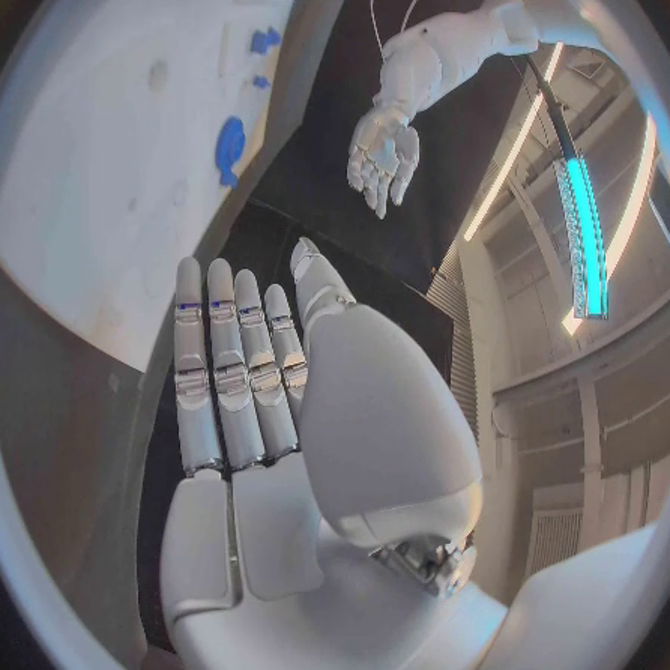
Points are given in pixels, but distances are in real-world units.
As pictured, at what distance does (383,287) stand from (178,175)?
102.9cm

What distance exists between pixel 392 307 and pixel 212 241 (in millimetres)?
937

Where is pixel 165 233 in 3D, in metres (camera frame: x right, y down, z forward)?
(-0.176, -0.082, 0.155)

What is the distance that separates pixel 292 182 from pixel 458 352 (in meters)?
1.427

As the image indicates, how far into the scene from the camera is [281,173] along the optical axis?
2.363 feet

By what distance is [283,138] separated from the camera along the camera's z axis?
45.6 cm

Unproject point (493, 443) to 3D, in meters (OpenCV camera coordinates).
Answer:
(1.330, 0.750, 1.302)

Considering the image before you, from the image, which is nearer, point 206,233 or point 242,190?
point 206,233

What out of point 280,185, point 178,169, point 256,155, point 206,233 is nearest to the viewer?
point 178,169

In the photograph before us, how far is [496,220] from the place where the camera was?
2.005 metres

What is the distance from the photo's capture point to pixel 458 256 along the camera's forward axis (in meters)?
1.764

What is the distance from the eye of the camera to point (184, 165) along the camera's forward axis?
0.139 m

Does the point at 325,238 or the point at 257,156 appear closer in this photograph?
the point at 257,156

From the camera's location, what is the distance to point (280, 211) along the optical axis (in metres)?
0.838

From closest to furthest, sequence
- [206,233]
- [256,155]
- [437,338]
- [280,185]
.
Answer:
[206,233]
[256,155]
[280,185]
[437,338]

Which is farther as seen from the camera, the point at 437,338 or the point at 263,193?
the point at 437,338

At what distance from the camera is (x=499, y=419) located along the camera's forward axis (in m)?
1.364

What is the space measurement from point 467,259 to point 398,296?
4.578ft

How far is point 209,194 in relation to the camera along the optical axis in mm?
218

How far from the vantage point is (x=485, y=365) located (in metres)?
1.486

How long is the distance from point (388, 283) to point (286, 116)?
0.853 m

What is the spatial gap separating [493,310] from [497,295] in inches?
12.96

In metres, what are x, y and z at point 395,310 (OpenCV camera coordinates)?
(0.333, -0.108, 1.072)
